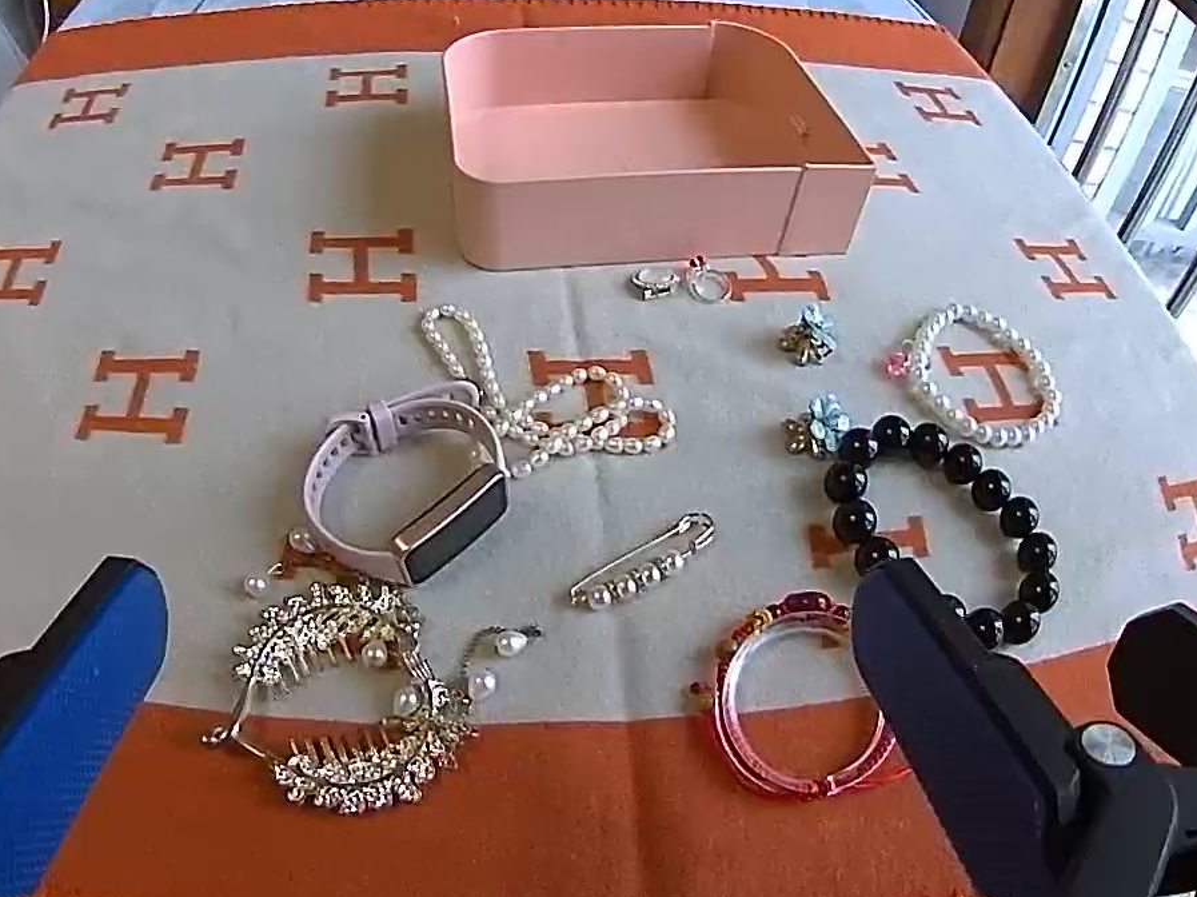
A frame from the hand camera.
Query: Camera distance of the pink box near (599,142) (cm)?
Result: It's 40.5 centimetres away.
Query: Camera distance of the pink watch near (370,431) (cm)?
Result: It's 27.3 centimetres away.
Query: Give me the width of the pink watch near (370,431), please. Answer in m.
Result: About 0.070 metres across.
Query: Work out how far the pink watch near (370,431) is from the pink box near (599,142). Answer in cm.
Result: They're about 20.8 centimetres apart.
